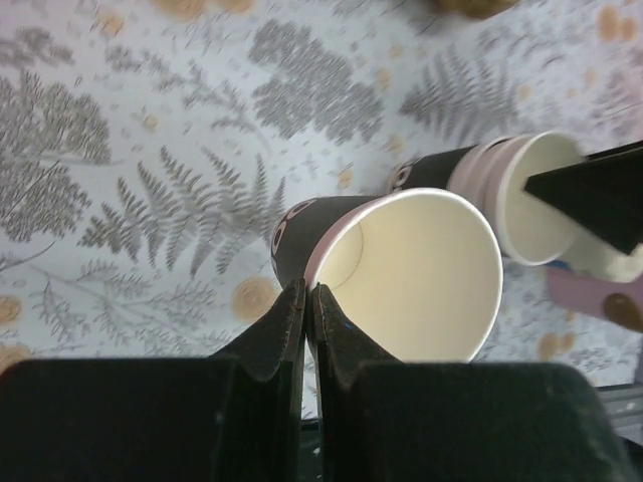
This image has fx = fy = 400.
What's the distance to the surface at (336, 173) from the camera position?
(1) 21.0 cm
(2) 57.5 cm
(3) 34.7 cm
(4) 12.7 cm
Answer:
3
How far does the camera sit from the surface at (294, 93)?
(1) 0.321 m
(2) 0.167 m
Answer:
1
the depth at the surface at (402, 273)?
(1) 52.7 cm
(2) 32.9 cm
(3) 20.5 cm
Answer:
3
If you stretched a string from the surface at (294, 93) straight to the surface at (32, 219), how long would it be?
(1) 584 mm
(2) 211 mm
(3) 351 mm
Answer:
2
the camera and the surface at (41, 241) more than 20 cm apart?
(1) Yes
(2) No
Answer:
1
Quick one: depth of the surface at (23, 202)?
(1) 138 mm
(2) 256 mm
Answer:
2
